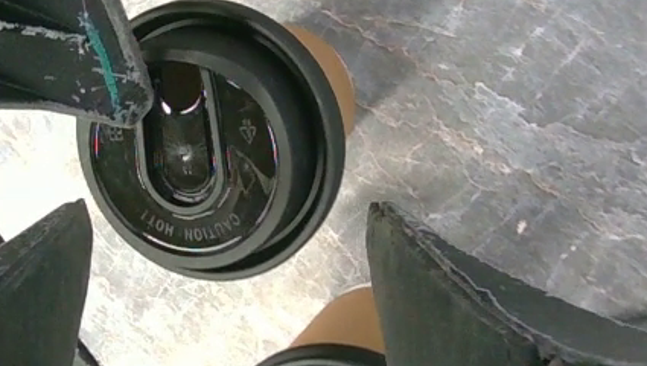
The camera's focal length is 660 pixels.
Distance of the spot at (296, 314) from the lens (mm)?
317
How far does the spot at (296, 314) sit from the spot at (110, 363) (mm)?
116
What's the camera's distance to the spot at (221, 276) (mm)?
211
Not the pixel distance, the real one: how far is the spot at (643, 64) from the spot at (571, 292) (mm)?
93
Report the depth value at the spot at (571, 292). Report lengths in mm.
282
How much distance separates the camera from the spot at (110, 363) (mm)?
354
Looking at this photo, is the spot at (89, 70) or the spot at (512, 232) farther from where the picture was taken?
spot at (512, 232)
